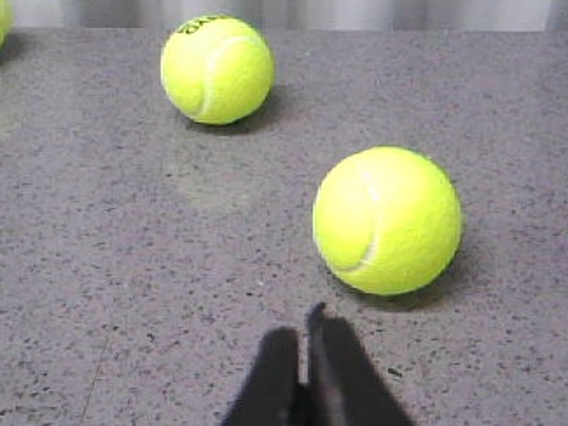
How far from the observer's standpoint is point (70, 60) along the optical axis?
634mm

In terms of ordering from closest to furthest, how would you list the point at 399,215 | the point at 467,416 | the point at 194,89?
1. the point at 467,416
2. the point at 399,215
3. the point at 194,89

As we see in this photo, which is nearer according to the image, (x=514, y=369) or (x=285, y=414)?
(x=285, y=414)

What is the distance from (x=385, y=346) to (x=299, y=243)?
8.3 cm

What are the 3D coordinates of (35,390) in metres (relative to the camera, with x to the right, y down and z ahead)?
(-0.099, 0.071, 0.353)

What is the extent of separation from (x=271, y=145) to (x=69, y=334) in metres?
0.188

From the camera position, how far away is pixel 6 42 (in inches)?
26.03

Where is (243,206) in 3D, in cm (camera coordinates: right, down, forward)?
(-2.2, -0.3, 46.2)

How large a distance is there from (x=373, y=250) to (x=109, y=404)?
4.85 inches

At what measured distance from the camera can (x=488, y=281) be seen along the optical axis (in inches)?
15.98

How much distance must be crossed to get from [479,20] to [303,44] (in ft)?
0.488

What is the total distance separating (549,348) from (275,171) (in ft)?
0.625

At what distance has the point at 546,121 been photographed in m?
0.542

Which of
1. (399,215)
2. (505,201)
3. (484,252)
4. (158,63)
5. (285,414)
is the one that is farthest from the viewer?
(158,63)

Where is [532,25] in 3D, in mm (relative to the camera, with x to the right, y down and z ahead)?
(199, -150, 674)

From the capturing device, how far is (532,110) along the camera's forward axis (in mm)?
554

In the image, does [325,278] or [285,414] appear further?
[325,278]

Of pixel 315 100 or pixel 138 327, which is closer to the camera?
pixel 138 327

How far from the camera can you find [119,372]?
360mm

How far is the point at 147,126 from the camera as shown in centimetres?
54.3

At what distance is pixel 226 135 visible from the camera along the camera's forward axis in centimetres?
53.1

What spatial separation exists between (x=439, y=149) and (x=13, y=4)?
0.371 metres

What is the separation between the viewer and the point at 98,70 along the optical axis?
0.615 meters
